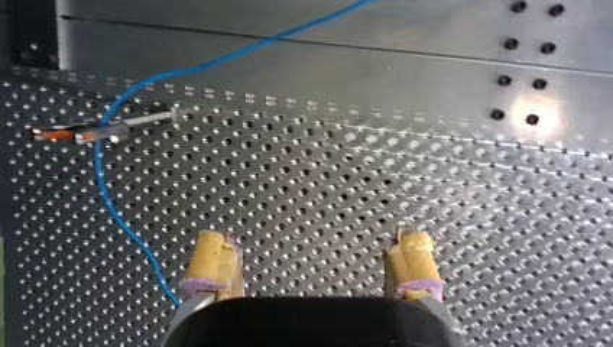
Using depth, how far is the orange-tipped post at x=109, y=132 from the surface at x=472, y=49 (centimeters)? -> approximately 30.2 cm
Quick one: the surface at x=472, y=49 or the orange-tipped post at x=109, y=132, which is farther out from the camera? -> the surface at x=472, y=49
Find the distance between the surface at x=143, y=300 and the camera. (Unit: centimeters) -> approximately 48.4 cm
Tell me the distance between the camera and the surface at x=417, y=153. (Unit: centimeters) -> approximately 40.9 cm
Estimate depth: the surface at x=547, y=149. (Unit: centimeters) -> approximately 39.4 cm
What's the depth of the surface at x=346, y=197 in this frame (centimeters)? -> approximately 43.2 cm
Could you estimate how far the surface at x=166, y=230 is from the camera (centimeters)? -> approximately 46.1 cm
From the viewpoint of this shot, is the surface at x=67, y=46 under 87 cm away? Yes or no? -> yes
